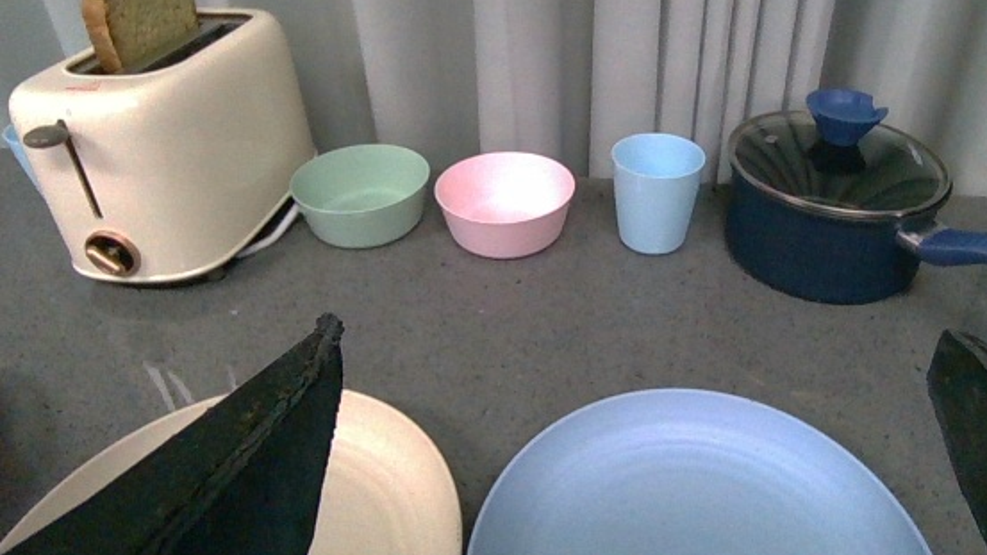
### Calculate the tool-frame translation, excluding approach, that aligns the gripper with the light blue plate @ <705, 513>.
right by 0.063 metres, down by 0.270 metres

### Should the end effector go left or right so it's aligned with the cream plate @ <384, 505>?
left

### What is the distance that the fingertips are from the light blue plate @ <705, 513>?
0.323 metres

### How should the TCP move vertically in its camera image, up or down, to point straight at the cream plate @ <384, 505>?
down

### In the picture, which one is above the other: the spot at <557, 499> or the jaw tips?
the jaw tips

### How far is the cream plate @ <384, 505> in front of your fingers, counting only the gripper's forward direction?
0.165 metres

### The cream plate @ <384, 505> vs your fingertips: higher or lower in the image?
lower

